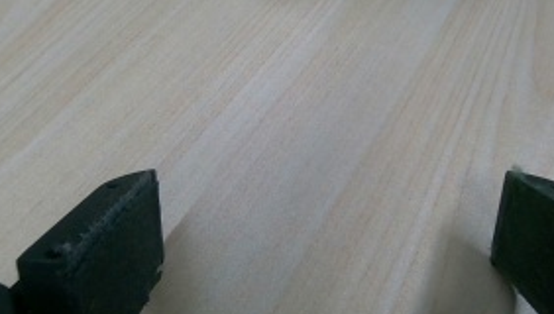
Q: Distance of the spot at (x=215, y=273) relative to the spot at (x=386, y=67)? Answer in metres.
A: ~0.079 metres
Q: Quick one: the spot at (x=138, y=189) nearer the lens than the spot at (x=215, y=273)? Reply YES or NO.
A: YES
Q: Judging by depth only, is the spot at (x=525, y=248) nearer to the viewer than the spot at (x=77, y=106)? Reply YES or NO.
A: YES
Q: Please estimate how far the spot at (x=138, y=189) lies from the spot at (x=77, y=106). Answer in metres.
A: ~0.061 metres
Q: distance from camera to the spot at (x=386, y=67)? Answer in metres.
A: ~0.131 metres
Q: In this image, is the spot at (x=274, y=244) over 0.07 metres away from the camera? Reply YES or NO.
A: YES
